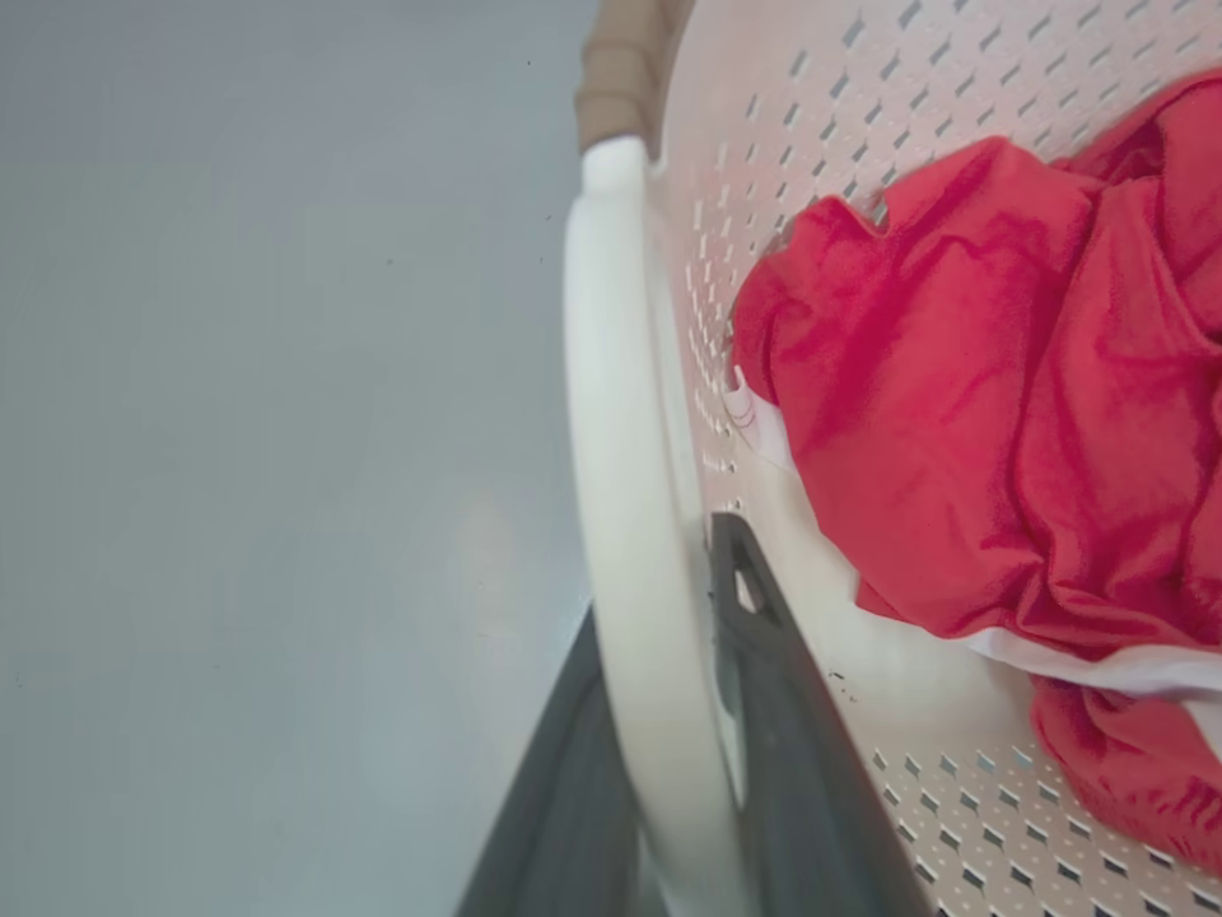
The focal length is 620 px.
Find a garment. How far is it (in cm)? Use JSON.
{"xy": [1133, 373], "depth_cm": 16.4}
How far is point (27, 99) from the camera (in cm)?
43.8
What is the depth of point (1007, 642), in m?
0.18
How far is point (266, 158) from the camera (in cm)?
42.9
